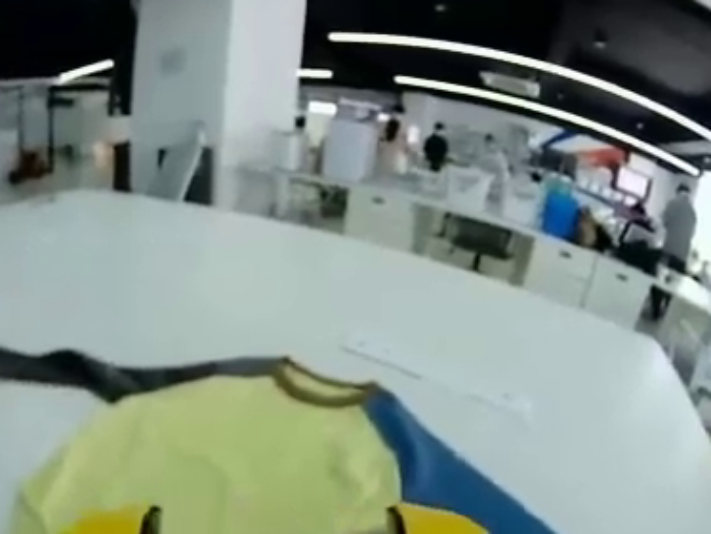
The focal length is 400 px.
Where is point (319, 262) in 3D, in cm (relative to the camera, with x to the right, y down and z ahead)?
(-8.5, -1.1, 95.8)

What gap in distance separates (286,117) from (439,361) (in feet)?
10.782

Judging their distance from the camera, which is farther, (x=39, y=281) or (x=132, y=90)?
(x=132, y=90)

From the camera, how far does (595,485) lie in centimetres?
38.3

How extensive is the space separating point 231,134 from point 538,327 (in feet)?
8.704

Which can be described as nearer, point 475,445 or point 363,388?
point 475,445

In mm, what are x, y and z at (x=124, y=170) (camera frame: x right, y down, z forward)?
(-2048, -967, 3218)

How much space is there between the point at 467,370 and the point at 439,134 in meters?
7.326

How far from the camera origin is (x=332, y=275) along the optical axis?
88.3 cm

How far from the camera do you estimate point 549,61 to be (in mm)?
4520

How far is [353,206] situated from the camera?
2.588 m

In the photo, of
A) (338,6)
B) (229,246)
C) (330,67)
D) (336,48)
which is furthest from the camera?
(330,67)

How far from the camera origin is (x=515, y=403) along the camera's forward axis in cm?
52.9

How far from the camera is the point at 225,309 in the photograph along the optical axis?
0.646 metres

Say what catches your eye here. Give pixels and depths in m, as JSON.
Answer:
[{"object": "yellow-green garment", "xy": [204, 485], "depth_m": 0.303}, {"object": "wide white table", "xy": [243, 266], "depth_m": 0.860}, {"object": "blue sleeve", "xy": [509, 533], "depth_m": 0.308}]

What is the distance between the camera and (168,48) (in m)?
2.677

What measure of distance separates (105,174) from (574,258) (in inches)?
281.50

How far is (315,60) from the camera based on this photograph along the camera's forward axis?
671.7 cm
